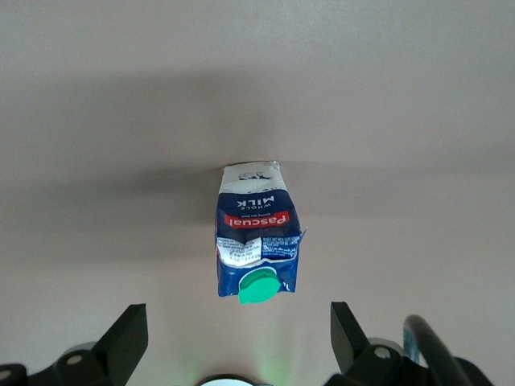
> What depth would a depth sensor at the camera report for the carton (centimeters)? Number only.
24.7
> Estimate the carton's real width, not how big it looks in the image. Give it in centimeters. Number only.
7.1
